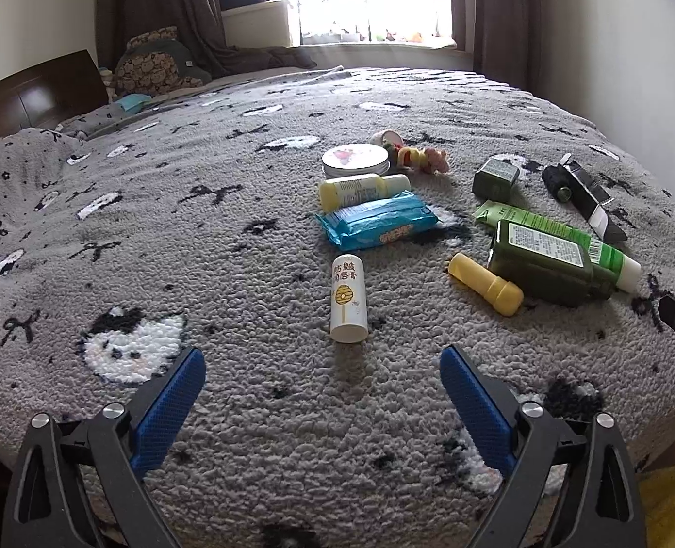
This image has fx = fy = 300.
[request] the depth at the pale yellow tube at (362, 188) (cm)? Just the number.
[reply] 24.4
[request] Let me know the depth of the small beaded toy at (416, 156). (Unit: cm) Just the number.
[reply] 29.5
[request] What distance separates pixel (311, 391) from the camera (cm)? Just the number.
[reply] 14.3
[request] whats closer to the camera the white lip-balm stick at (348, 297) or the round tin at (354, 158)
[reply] white lip-balm stick
